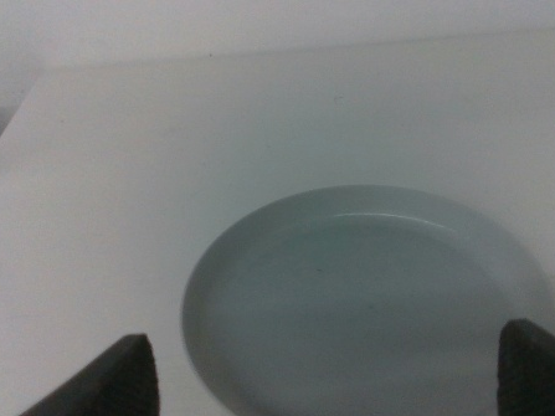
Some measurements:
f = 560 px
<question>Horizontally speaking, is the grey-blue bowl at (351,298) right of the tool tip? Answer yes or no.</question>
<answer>Yes.</answer>
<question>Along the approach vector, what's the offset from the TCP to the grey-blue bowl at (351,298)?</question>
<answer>7.0 in.</answer>
